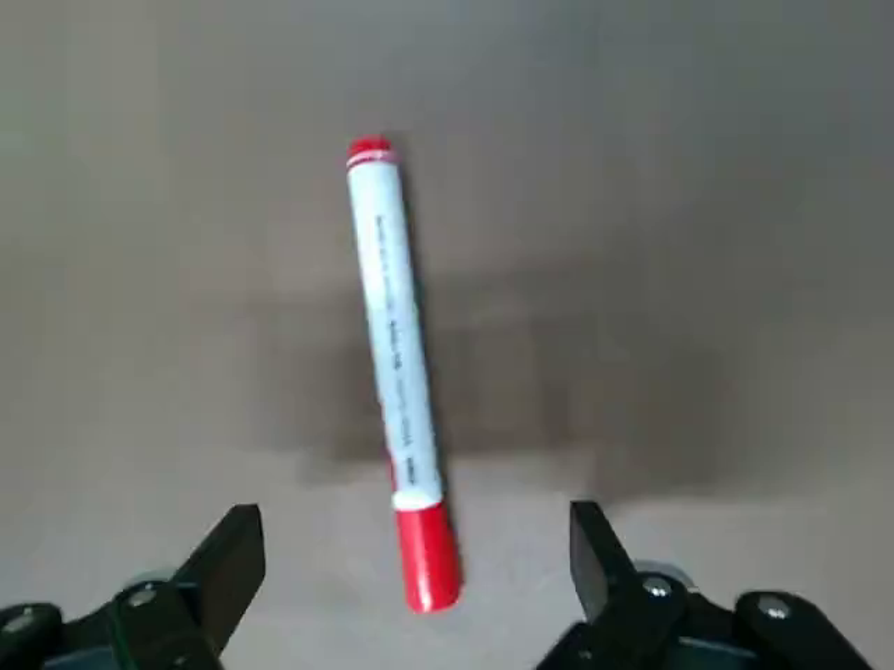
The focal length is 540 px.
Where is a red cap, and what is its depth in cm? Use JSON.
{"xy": [426, 560], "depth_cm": 15.6}
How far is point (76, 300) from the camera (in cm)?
19.7
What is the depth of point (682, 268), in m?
0.155
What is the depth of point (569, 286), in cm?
16.1
